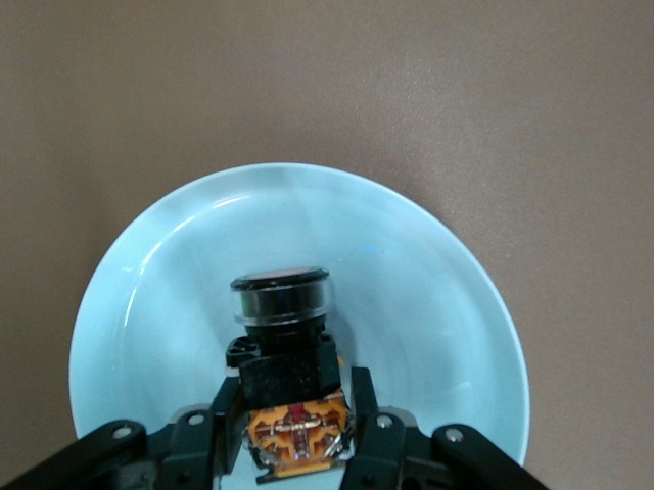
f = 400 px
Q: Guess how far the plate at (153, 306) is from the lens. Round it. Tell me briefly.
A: Estimated at 17cm.
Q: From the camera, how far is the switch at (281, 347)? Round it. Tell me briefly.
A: It's roughly 13cm from the lens.
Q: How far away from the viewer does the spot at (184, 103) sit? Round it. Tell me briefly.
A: The spot at (184, 103) sits about 17cm away.
